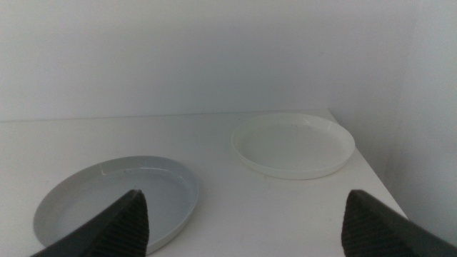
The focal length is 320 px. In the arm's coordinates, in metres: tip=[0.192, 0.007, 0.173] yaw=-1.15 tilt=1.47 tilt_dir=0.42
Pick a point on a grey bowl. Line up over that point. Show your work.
Grey bowl: at (158, 191)
Where the gripper would land: below the picture
Error right in the picture ≈ -0.101 m
Error up in the picture ≈ 0.252 m
Picture right, in the arm's axes = (cos(yaw), sin(yaw)) = (cos(-1.15), sin(-1.15)) = (0.408, -0.913)
Picture up, in the arm's axes = (-sin(yaw), cos(yaw)) = (0.913, 0.408)
Move = error right * picture right + error up * picture up = -0.101 * (0.408, -0.913) + 0.252 * (0.913, 0.408) = (0.189, 0.195) m
Goal = tip + move = (0.192, 0.007) + (0.189, 0.195) = (0.381, 0.202) m
Length of the move = sqrt(0.189^2 + 0.195^2) = 0.272 m
Already lined up (within 0.02 m)? 0.272 >= 0.02, so no
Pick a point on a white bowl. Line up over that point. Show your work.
White bowl: at (293, 145)
Where the gripper would land: below the picture
Error right in the picture ≈ 0.097 m
Error up in the picture ≈ 0.377 m
Picture right, in the arm's axes = (cos(yaw), sin(yaw)) = (cos(-1.15), sin(-1.15)) = (0.408, -0.913)
Picture up, in the arm's axes = (-sin(yaw), cos(yaw)) = (0.913, 0.408)
Move = error right * picture right + error up * picture up = 0.097 * (0.408, -0.913) + 0.377 * (0.913, 0.408) = (0.384, 0.065) m
Goal = tip + move = (0.192, 0.007) + (0.384, 0.065) = (0.576, 0.072) m
Length of the move = sqrt(0.384^2 + 0.065^2) = 0.389 m
Already lined up (within 0.02 m)? 0.389 >= 0.02, so no
